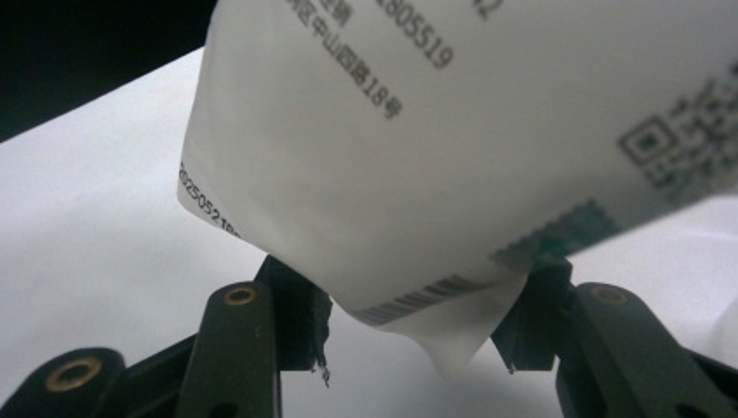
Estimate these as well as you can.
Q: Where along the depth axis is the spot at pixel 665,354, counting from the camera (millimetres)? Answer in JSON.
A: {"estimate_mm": 55}
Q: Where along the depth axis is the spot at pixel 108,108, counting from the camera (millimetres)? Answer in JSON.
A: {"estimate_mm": 321}
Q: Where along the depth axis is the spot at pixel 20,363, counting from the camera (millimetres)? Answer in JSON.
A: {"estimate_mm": 150}
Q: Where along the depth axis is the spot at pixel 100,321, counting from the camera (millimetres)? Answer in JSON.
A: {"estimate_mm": 160}
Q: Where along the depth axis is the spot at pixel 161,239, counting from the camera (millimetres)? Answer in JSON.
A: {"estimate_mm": 193}
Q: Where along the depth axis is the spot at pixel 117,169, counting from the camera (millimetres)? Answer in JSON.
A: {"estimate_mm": 248}
